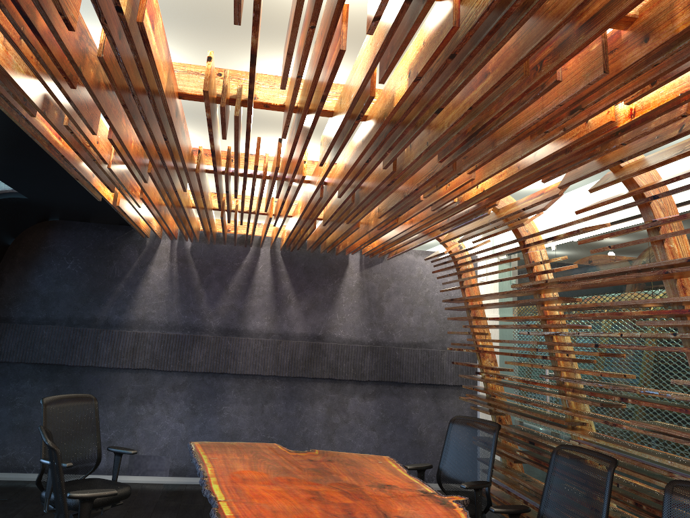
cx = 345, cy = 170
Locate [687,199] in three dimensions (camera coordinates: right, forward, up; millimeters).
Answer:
(2815, 4855, -238)

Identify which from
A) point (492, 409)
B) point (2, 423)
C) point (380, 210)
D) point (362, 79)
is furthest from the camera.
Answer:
point (2, 423)

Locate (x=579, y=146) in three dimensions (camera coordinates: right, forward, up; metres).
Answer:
(1.28, 3.22, 0.13)

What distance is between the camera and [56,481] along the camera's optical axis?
318cm

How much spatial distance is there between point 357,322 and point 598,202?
15.7ft

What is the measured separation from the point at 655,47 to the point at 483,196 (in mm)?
2401

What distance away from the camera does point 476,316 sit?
6119mm

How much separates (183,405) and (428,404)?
319 cm

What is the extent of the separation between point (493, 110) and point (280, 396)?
593 cm

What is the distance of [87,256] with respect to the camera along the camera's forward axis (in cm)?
763

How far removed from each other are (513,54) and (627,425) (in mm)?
2960

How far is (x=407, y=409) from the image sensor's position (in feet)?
25.8

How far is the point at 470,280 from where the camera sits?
674 centimetres

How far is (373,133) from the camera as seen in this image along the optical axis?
323 cm

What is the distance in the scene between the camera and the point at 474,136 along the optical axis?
10.3 ft

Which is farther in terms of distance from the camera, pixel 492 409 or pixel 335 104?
pixel 492 409

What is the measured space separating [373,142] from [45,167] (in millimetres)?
3070

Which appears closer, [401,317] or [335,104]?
[335,104]

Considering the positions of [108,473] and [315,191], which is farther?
[108,473]

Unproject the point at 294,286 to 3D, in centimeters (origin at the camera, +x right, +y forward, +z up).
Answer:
(-69, 800, -158)

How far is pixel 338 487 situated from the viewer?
4.15 metres

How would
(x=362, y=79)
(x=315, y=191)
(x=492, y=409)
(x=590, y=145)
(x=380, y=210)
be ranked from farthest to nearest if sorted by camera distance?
(x=492, y=409), (x=380, y=210), (x=315, y=191), (x=590, y=145), (x=362, y=79)

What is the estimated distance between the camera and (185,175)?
471cm
